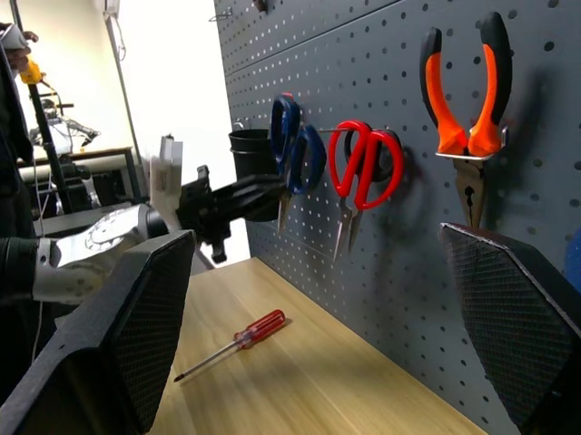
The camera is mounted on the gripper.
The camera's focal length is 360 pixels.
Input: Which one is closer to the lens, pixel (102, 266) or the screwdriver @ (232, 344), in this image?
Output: pixel (102, 266)
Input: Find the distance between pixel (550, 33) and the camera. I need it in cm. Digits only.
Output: 21.1
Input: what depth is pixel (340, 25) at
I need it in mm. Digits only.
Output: 373
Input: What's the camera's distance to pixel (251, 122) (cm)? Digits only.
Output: 64.7
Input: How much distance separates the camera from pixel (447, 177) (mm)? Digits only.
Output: 297
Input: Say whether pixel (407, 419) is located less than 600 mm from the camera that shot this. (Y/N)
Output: Y
